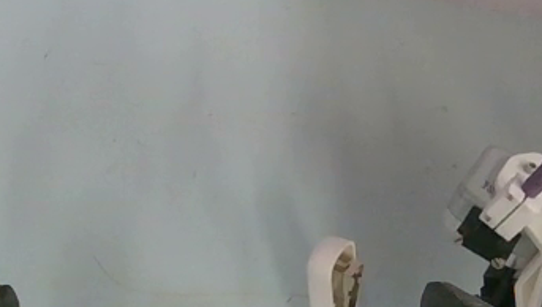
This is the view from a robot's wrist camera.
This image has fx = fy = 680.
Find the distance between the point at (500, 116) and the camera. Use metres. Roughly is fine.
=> 0.66 m
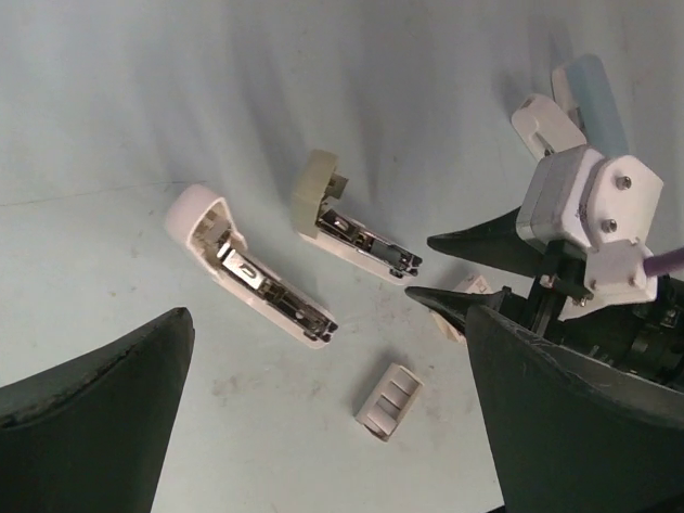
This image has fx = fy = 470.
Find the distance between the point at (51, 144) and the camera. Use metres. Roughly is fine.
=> 0.28 m
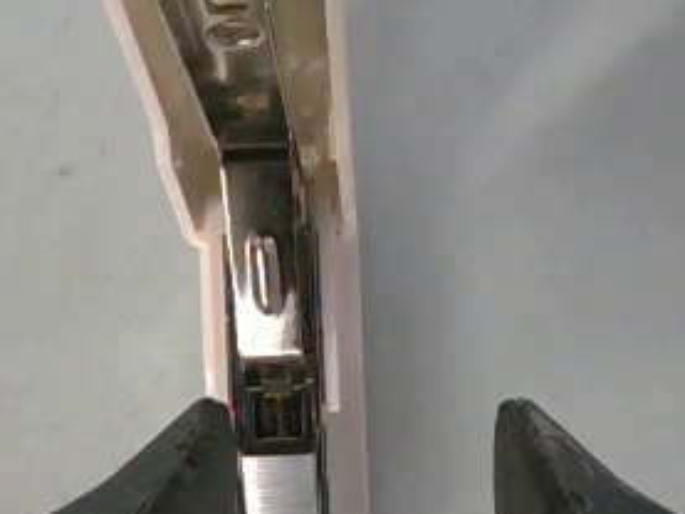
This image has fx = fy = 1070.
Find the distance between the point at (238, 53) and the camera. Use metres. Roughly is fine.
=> 0.14 m
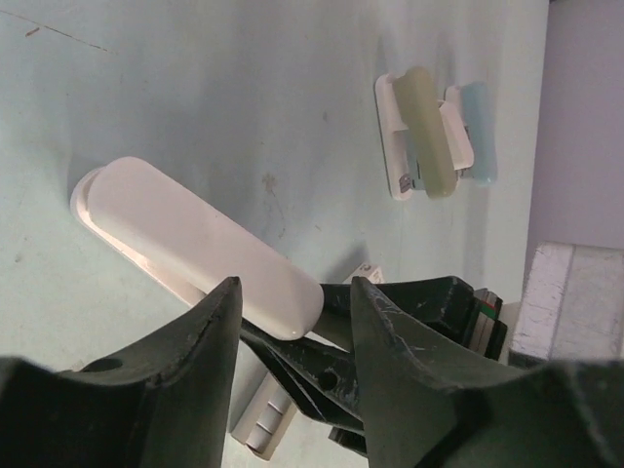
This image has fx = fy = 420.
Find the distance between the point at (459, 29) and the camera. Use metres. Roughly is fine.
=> 0.45 m
